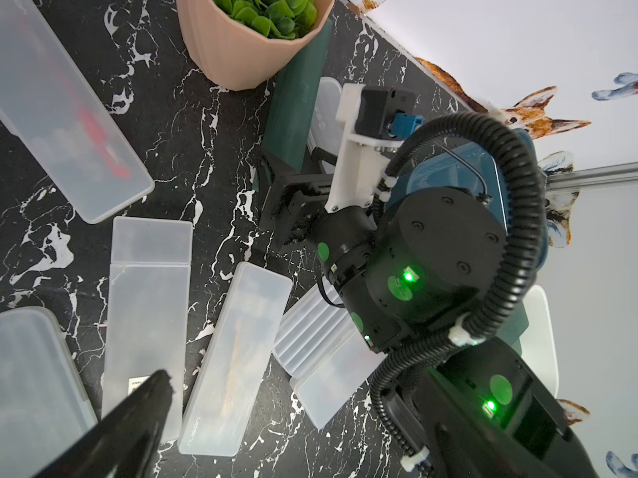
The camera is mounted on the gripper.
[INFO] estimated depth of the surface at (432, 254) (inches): 5
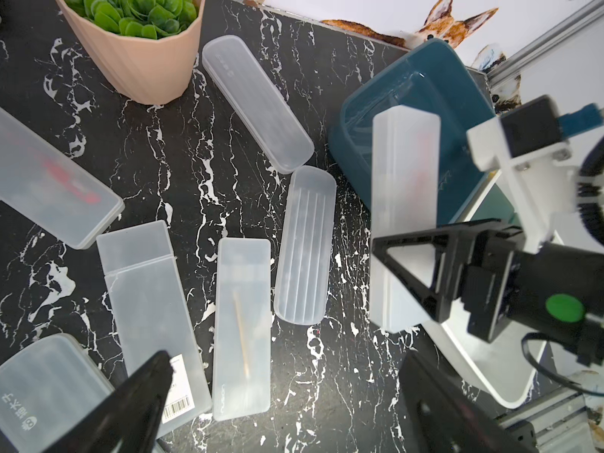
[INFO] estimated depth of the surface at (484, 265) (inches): 7
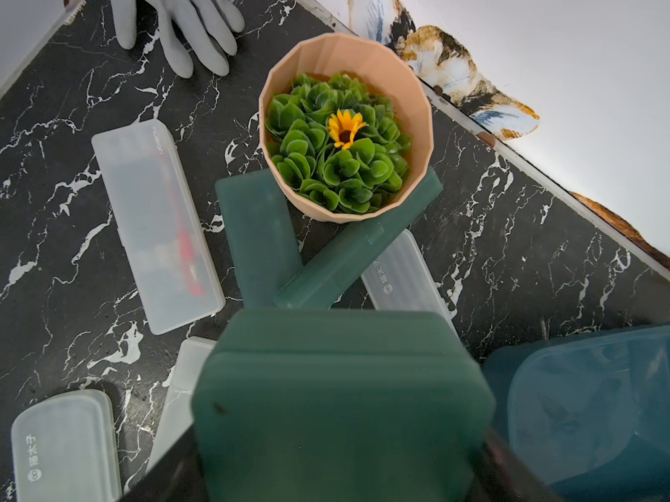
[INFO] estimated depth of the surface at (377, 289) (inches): 13
